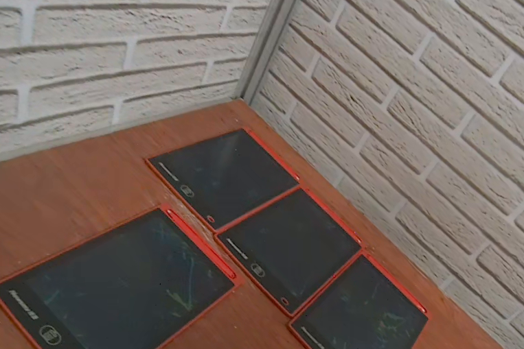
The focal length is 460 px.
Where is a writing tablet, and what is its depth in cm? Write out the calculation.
Location: (115, 295)
Edges: (36, 348), (188, 227)
Size in the image = √((188 − 36)² + (348 − 227)²) = 194 px
True size ≈ 21.0 cm
Distance from the camera = focal length × true size / size in the image = 460 × 21.0 / 194 = 49.8 cm
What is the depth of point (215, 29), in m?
0.712
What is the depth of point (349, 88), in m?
0.765
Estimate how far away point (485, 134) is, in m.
0.680
